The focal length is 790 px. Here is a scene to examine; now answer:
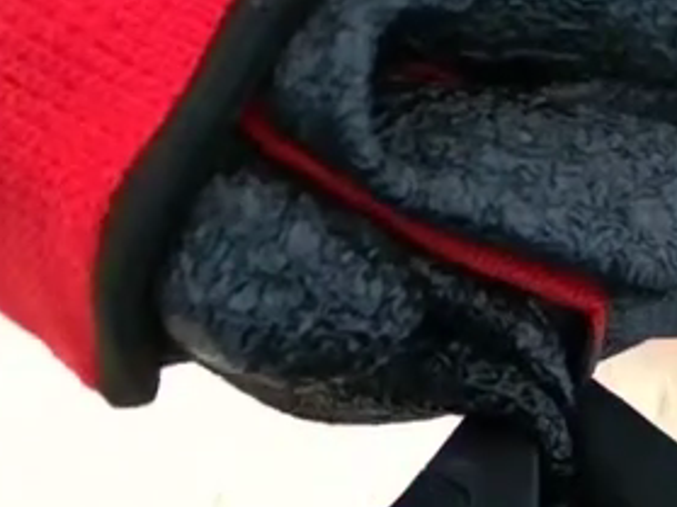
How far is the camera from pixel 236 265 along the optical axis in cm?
9.6

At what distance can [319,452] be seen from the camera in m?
0.38

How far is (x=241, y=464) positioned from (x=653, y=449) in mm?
312

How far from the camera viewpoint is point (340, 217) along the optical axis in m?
0.10

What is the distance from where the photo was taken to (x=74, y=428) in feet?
1.12

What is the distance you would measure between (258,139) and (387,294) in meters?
0.02

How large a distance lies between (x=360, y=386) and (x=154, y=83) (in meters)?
0.04

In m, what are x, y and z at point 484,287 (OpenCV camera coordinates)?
(0.018, 0.004, 0.094)

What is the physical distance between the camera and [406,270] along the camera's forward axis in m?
0.09

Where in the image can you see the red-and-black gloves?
[493,200]

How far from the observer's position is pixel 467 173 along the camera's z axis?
0.09 m

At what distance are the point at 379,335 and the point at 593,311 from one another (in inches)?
1.05

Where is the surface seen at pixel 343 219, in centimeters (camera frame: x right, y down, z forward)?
(0.1, -0.4, 9.5)

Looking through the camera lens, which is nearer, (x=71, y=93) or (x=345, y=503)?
(x=71, y=93)

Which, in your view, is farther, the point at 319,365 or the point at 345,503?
the point at 345,503

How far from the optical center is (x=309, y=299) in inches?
3.72

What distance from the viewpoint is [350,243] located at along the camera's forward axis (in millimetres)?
95
